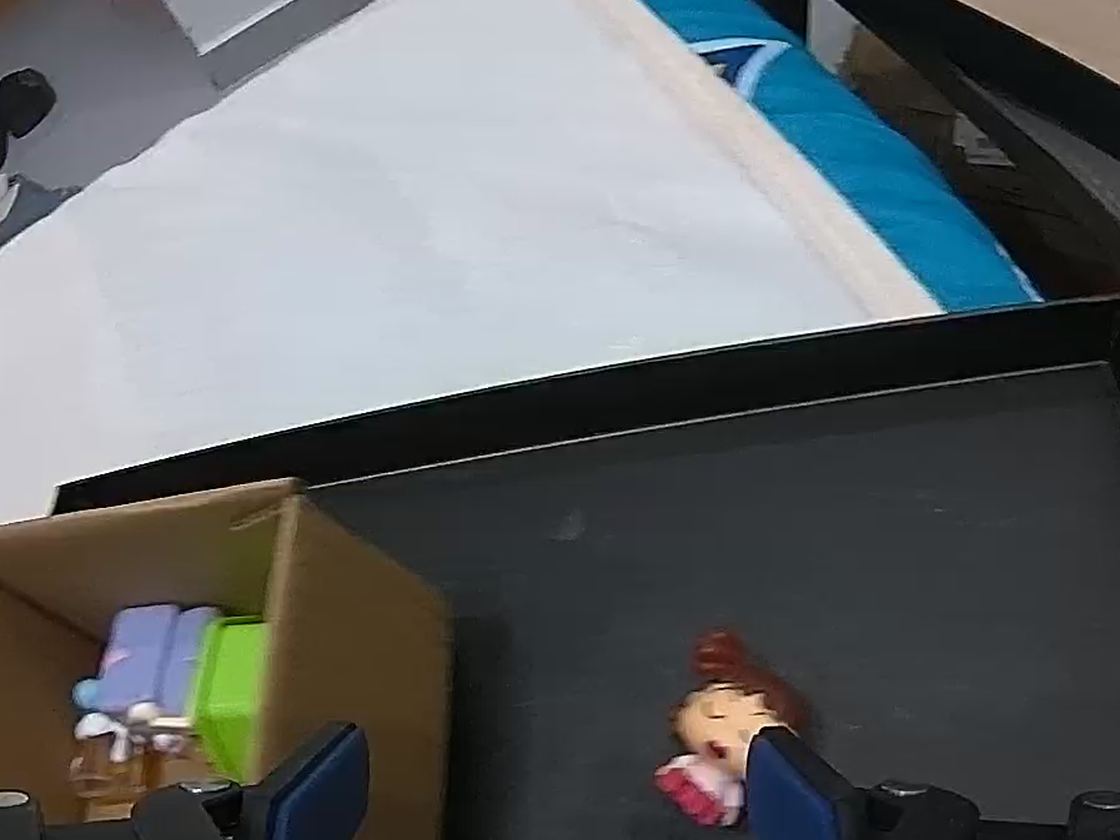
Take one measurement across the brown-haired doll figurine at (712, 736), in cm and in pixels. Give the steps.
Actual size: about 4.2 cm
Edge pixels: (667, 795), (765, 669)
Apparent size = sqrt((765 - 667)^2 + (795 - 669)^2) = 160 px
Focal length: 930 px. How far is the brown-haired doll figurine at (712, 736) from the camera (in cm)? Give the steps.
Depth = focal length * actual size / apparent size = 930 * 4.2 / 160 = 24.4 cm
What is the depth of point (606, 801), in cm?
25.8
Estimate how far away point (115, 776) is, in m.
0.283
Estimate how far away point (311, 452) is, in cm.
32.5
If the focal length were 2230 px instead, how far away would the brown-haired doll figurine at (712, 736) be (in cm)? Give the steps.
Depth = focal length * actual size / apparent size = 2230 * 4.2 / 160 = 58.5 cm
